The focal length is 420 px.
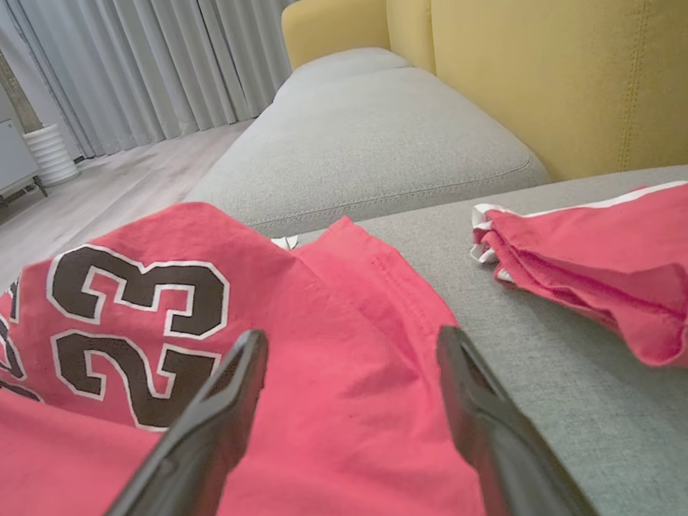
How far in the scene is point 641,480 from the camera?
0.430 ft

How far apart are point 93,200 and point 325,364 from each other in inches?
101.85

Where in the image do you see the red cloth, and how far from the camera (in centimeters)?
[329, 394], 17.5 centimeters

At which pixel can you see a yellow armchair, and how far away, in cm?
[653, 62], 44.4 cm

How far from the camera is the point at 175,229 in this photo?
8.89 inches

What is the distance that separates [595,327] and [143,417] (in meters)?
0.221

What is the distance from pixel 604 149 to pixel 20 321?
58.6 cm

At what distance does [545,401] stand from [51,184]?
140.56 inches

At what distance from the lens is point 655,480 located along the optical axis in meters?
0.130

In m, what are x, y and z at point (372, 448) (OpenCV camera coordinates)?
(0.011, 0.071, 0.149)

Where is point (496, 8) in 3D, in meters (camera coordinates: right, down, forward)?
(0.271, -0.441, 0.786)

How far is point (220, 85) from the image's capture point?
343.9 cm

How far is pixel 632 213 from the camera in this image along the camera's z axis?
0.225 meters

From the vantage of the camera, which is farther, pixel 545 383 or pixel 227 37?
pixel 227 37

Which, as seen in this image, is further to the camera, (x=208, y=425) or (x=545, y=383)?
(x=545, y=383)

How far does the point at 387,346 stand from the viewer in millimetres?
191

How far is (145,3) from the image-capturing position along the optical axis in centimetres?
319.3

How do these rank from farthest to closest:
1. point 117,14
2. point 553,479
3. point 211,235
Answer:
point 117,14 → point 211,235 → point 553,479

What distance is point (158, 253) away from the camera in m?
0.218
